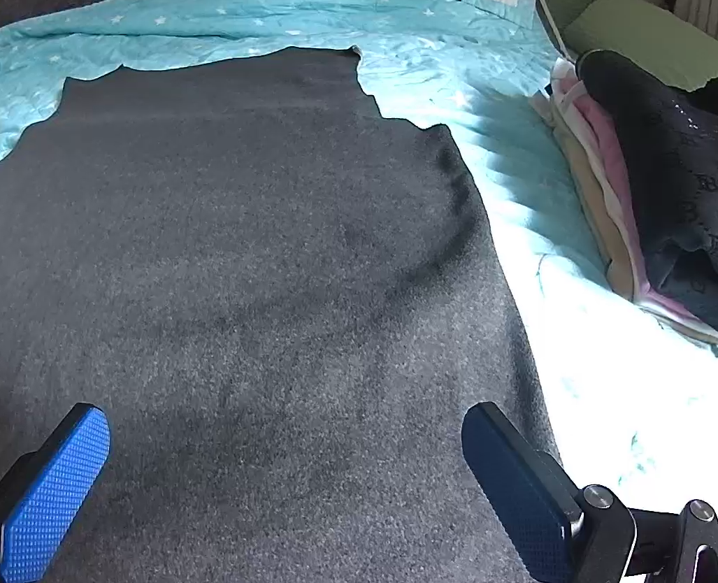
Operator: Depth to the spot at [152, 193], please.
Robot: Approx. 25.0 cm
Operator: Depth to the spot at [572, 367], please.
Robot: Approx. 19.8 cm
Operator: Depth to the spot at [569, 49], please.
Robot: Approx. 89.2 cm
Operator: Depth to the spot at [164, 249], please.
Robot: Approx. 21.9 cm
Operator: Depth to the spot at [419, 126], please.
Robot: Approx. 33.2 cm
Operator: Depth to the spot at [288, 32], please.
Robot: Approx. 69.7 cm
